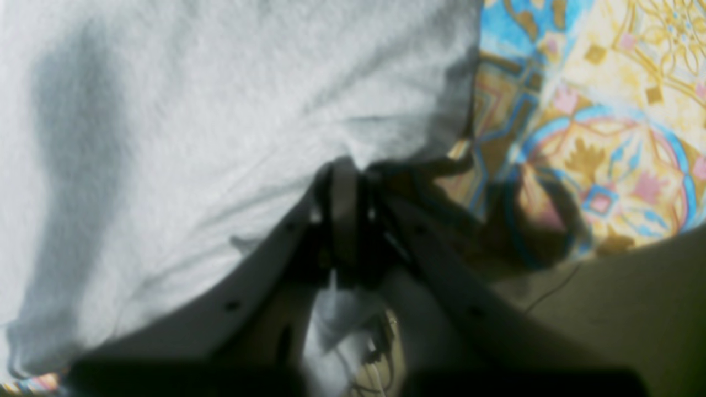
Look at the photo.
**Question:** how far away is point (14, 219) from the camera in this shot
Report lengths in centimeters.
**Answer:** 17.7

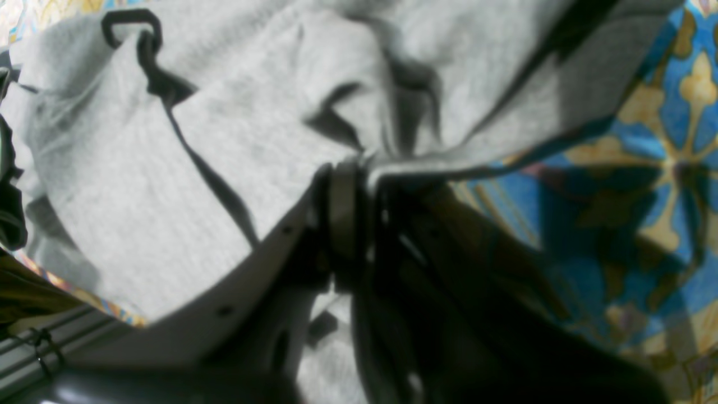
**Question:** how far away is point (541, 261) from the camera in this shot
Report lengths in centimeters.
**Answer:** 10.8

